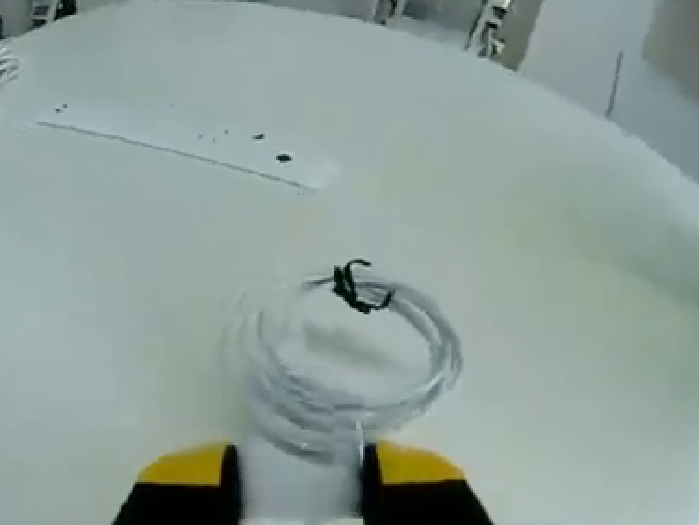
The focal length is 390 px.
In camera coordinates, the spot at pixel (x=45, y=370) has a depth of 13 centimetres.
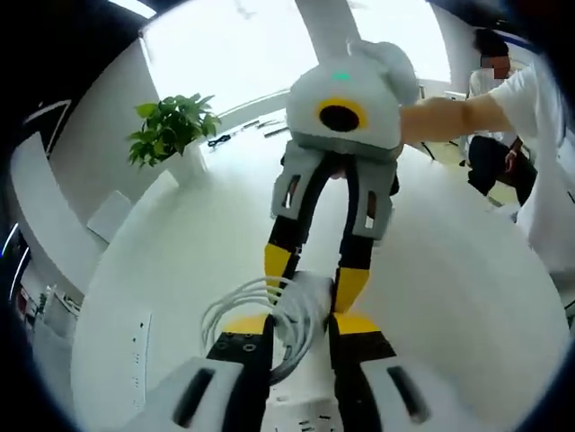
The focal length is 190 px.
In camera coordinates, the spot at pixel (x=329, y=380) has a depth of 12 centimetres.
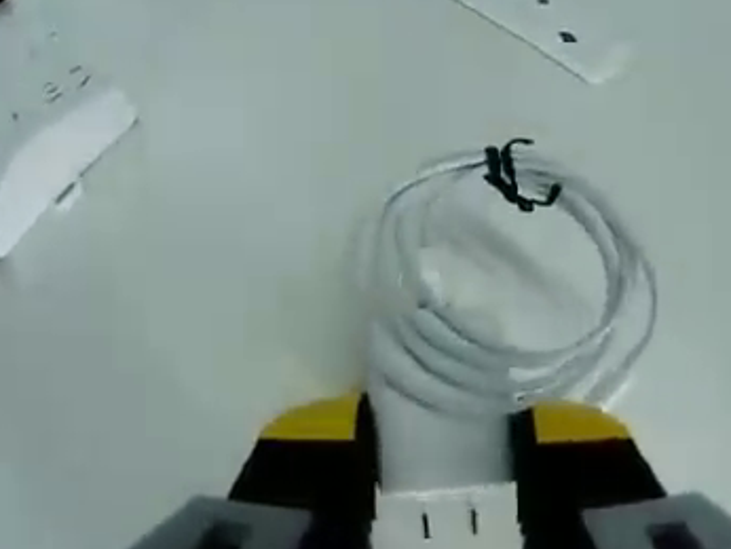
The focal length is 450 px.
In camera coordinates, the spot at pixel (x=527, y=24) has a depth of 21 centimetres.
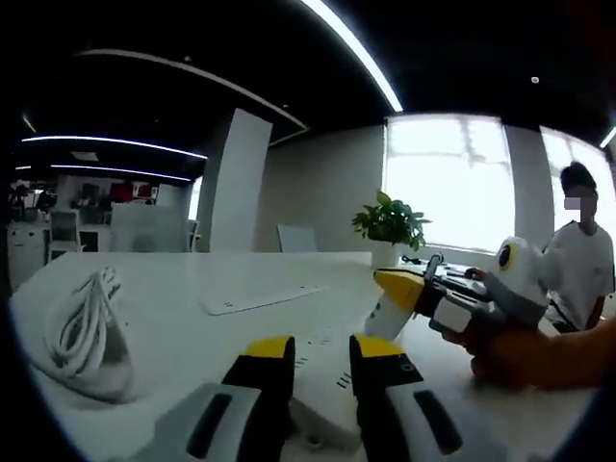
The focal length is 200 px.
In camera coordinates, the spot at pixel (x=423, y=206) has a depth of 218 centimetres.
